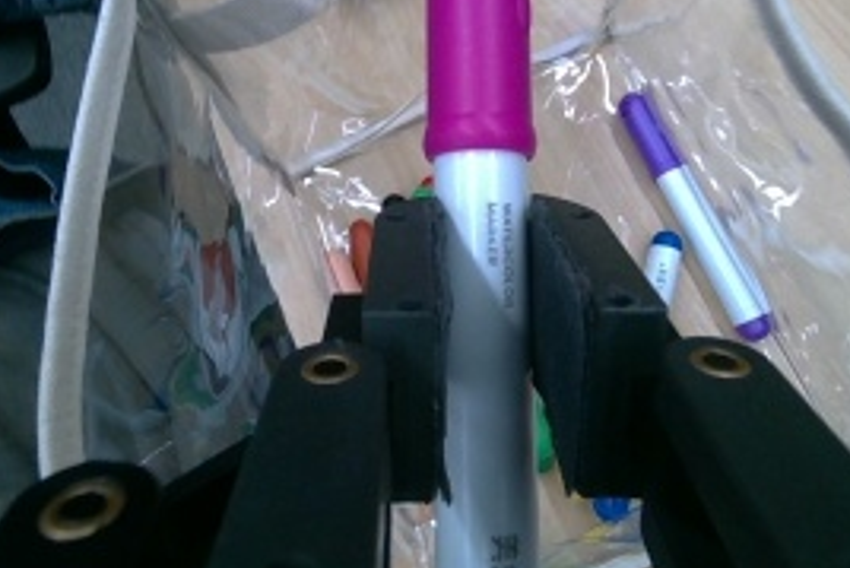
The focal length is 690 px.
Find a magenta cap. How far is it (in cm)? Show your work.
Pixel: (477, 112)
Edge pixels: (429, 14), (528, 14)
Span in pixels = 528 - 429 = 99 px
True span ~ 1.7 cm
Depth = focal length * true span / span in pixels = 690 * 1.7 / 99 = 11.8 cm
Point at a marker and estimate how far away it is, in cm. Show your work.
Pixel: (734, 284)
Edge pixels: (632, 93), (762, 333)
Span in pixels = sqrt((762 - 632)**2 + (333 - 93)**2) = 273 px
True span ~ 13.1 cm
Depth = focal length * true span / span in pixels = 690 * 13.1 / 273 = 33.1 cm
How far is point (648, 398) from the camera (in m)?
0.076
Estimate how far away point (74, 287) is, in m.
0.154
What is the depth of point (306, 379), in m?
0.070
